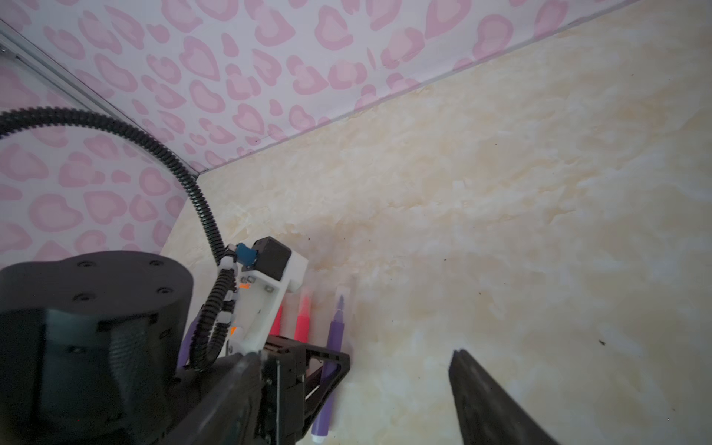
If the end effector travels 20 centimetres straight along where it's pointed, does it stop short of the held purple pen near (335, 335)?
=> No.
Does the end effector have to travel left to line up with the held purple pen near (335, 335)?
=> Yes.
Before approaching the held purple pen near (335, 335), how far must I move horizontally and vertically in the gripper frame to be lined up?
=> Left 1.8 centimetres, down 13.3 centimetres.
